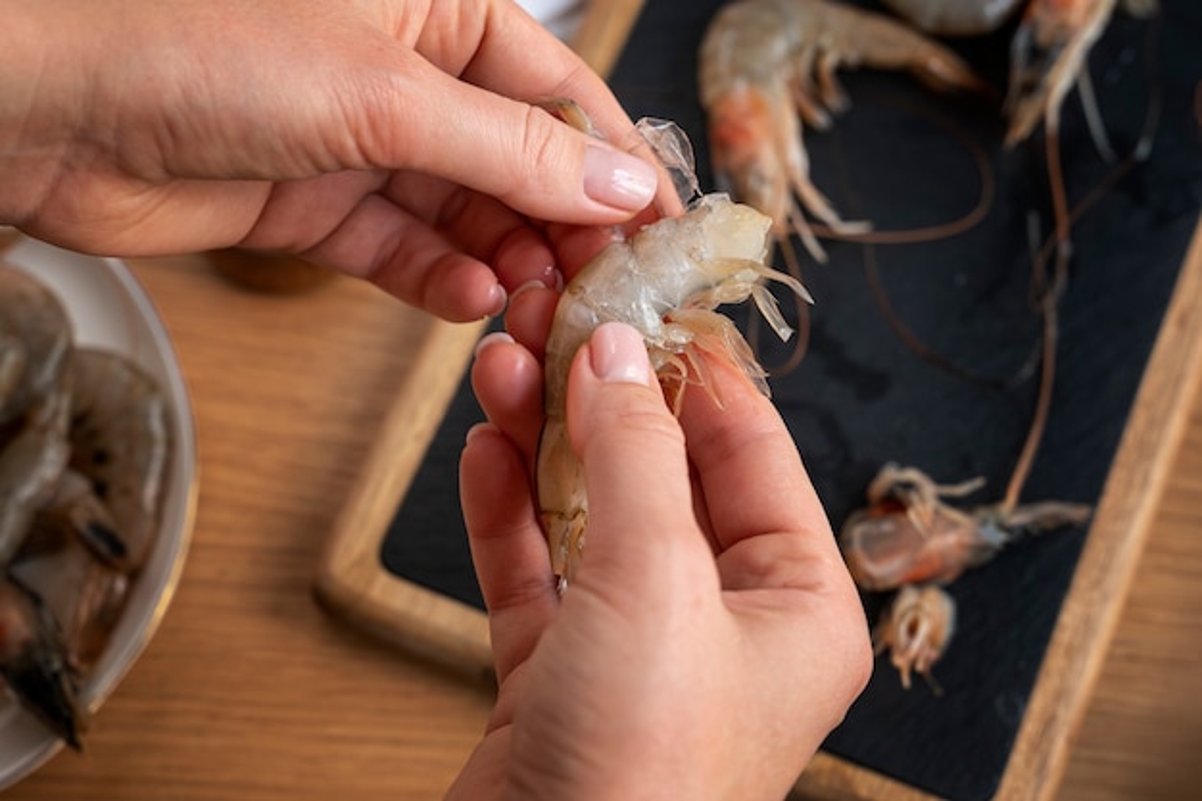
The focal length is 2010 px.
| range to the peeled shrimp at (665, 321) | 439 mm. |
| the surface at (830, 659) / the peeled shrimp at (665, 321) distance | 98 mm. |
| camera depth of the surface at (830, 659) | 371 mm. |
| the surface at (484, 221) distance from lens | 465 mm. |
